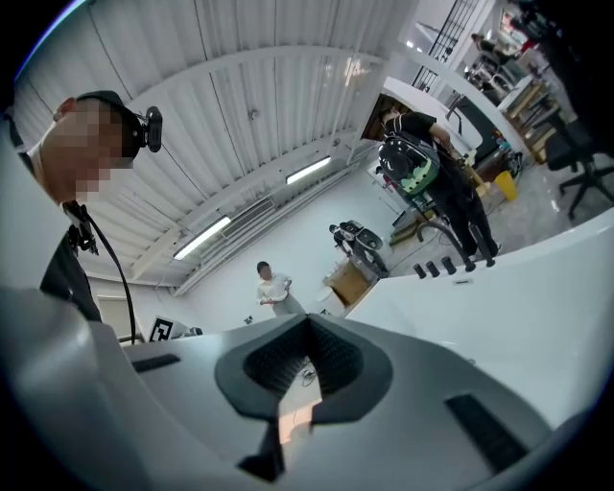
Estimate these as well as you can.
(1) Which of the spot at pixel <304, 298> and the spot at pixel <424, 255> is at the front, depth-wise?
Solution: The spot at pixel <424, 255>
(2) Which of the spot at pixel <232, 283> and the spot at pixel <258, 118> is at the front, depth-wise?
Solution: The spot at pixel <258, 118>
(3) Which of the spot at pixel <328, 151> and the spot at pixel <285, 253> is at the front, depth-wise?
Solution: The spot at pixel <328, 151>
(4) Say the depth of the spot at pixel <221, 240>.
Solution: 2.87 meters
